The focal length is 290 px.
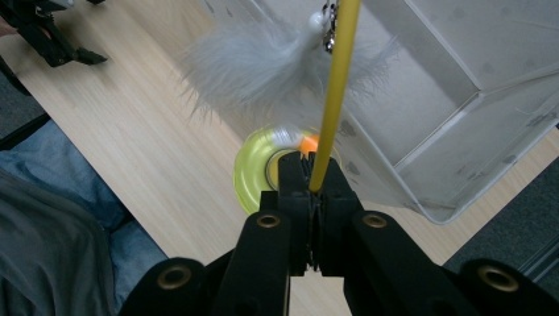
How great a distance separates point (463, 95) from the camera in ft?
1.489

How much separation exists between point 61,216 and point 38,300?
0.113 metres

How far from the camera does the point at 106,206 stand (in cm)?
50.7

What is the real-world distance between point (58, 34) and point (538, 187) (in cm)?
151.7

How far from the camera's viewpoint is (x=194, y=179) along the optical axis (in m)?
0.436

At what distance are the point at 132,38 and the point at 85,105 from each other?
5.03 inches

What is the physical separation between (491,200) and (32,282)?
67.3cm

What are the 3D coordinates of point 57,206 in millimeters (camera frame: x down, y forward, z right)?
(75, 441, -344)

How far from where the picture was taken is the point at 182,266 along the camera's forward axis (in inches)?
2.34

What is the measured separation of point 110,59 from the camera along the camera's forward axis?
17.51 inches

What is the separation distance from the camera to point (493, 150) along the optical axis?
0.950 ft

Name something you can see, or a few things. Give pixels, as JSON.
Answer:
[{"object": "wire", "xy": [335, 92]}, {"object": "feather", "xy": [264, 65]}]

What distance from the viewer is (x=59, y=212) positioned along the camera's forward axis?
1.417 feet

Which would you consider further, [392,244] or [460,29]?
[460,29]

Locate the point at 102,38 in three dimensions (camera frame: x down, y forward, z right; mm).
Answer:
(-187, 447, -278)

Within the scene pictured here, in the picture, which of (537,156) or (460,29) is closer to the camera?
(460,29)

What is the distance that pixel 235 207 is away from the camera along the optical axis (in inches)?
17.18

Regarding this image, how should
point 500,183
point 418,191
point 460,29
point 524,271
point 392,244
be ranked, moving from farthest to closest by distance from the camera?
point 524,271 → point 500,183 → point 460,29 → point 418,191 → point 392,244
